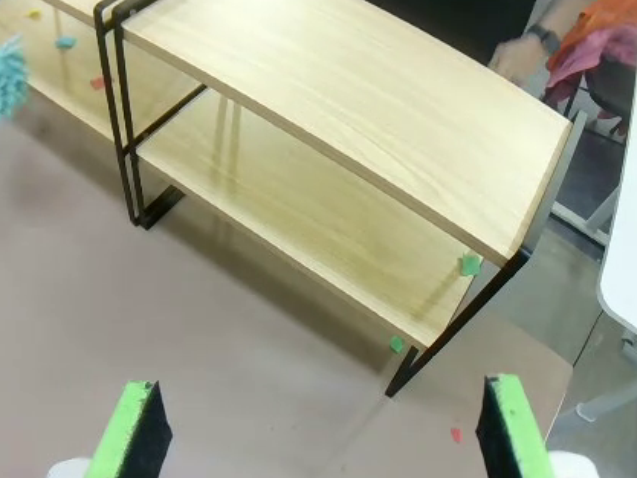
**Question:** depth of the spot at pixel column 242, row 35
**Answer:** Approx. 47.4 centimetres

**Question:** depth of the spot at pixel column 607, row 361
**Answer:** Approx. 168.5 centimetres

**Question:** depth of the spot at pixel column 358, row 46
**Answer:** Approx. 49.2 centimetres

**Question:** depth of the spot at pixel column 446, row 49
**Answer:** Approx. 51.3 centimetres

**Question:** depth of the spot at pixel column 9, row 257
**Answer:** Approx. 67.5 centimetres

